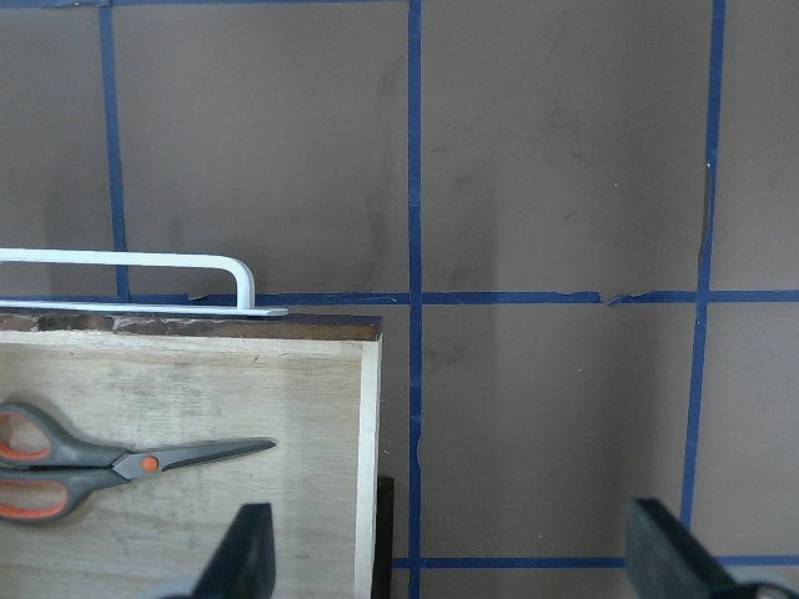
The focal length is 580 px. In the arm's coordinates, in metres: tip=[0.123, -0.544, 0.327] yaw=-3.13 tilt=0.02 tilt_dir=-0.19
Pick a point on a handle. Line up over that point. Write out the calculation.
Handle: at (34, 496)
Going straight down, the gripper lands at: (425, 334)
Offset right in the picture ≈ -0.252 m
Offset up in the picture ≈ -0.082 m
Picture right, in the arm's axes = (cos(yaw), sin(yaw)) = (cos(-3.13), sin(-3.13)) = (-1.000, -0.012)
Picture up, in the arm's axes = (-sin(yaw), cos(yaw)) = (0.012, -1.000)
Move = offset right × picture right + offset up × picture up = -0.252 × (-1.000, -0.012) + (-0.082) × (0.012, -1.000) = (0.251, 0.085) m
Goal = tip + move = (0.123, -0.544) + (0.251, 0.085) = (0.374, -0.459) m
Distance to move = √(0.251² + 0.085²) = 0.265 m
Lined up to begin with (within 0.02 m)? 0.265 ≥ 0.02, so no
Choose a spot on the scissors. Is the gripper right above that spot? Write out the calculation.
Scissors: at (51, 477)
Going straight down, the gripper lands at: (425, 334)
Offset right in the picture ≈ -0.234 m
Offset up in the picture ≈ -0.066 m
Picture right, in the arm's axes = (cos(yaw), sin(yaw)) = (cos(-3.13), sin(-3.13)) = (-1.000, -0.012)
Picture up, in the arm's axes = (-sin(yaw), cos(yaw)) = (0.012, -1.000)
Move = offset right × picture right + offset up × picture up = -0.234 × (-1.000, -0.012) + (-0.066) × (0.012, -1.000) = (0.233, 0.069) m
Goal = tip + move = (0.123, -0.544) + (0.233, 0.069) = (0.356, -0.475) m
Distance to move = √(0.233² + 0.069²) = 0.243 m
Lined up (within 0.02 m)? 0.243 ≥ 0.02, so no
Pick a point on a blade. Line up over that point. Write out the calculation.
Blade: at (209, 452)
Going straight down, the gripper lands at: (425, 334)
Offset right in the picture ≈ -0.137 m
Offset up in the picture ≈ -0.052 m
Picture right, in the arm's axes = (cos(yaw), sin(yaw)) = (cos(-3.13), sin(-3.13)) = (-1.000, -0.012)
Picture up, in the arm's axes = (-sin(yaw), cos(yaw)) = (0.012, -1.000)
Move = offset right × picture right + offset up × picture up = -0.137 × (-1.000, -0.012) + (-0.052) × (0.012, -1.000) = (0.136, 0.054) m
Goal = tip + move = (0.123, -0.544) + (0.136, 0.054) = (0.259, -0.490) m
Distance to move = √(0.136² + 0.054²) = 0.146 m
Lined up to begin with (within 0.02 m)? 0.146 ≥ 0.02, so no
